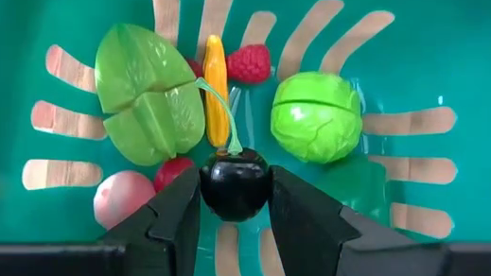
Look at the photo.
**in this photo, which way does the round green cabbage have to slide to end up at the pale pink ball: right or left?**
left

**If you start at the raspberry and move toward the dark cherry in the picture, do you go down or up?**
down

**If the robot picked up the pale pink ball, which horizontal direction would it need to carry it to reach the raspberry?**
right

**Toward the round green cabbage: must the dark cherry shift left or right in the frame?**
right

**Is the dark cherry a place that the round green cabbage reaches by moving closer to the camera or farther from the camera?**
closer

